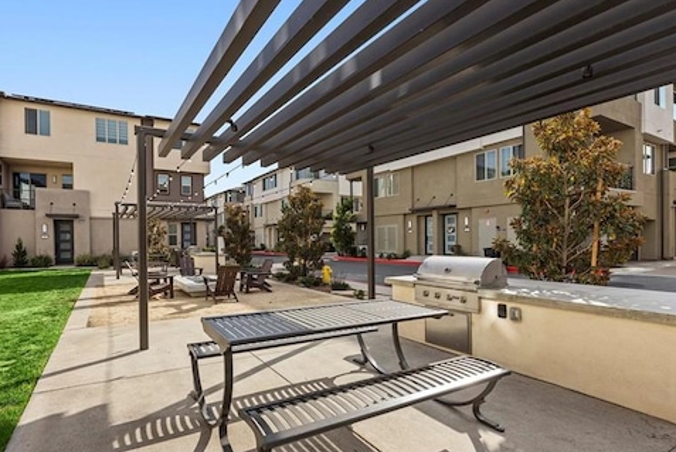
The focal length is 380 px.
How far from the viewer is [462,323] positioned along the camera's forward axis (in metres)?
5.21

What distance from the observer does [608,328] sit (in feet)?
12.7

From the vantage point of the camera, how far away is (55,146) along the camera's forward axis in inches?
892

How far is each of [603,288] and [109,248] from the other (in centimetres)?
2633

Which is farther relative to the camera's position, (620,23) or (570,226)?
(570,226)

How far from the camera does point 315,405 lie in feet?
8.67

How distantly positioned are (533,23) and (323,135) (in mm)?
3022

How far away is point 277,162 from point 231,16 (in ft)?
13.1

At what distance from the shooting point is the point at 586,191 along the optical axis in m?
6.64

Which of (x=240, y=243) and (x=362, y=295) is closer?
(x=362, y=295)

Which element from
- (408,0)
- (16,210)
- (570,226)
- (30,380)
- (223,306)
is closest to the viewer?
(408,0)

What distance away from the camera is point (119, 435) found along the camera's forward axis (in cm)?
305

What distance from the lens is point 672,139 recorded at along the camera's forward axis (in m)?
24.2

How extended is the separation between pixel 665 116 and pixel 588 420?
1067 inches

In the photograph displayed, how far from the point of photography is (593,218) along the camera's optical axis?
6.64 m

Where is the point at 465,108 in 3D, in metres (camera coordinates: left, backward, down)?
(-1.49, -4.72, -1.39)

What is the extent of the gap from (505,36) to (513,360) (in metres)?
3.51

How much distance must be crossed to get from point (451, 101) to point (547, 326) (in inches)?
108

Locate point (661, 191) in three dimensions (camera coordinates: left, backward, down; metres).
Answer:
(-18.44, -23.73, -1.90)

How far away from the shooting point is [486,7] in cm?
299

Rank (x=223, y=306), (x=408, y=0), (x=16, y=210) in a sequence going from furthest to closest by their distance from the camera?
1. (x=16, y=210)
2. (x=223, y=306)
3. (x=408, y=0)

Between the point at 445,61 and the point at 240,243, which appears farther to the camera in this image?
the point at 240,243

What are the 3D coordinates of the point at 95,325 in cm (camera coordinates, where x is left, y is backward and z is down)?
(476, -700, 195)
